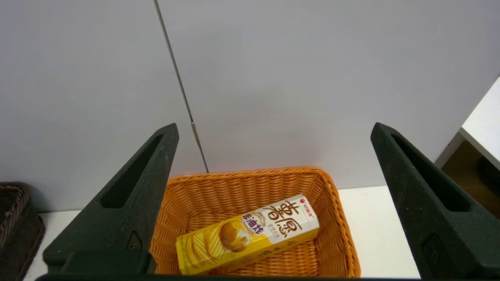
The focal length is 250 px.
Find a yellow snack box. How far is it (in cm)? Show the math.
Position in the image: (238, 241)
Endpoints: (179, 263), (315, 214)
Size in pixels = √((315 - 179)² + (263 - 214)²) = 145 px
True size ≈ 21.4 cm
Depth = focal length · true size / size in pixels = 250 · 21.4 / 145 = 36.9 cm
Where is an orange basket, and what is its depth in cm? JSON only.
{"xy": [207, 197], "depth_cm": 46.5}
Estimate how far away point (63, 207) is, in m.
0.495
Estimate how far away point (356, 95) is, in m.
0.352
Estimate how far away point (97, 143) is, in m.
0.379
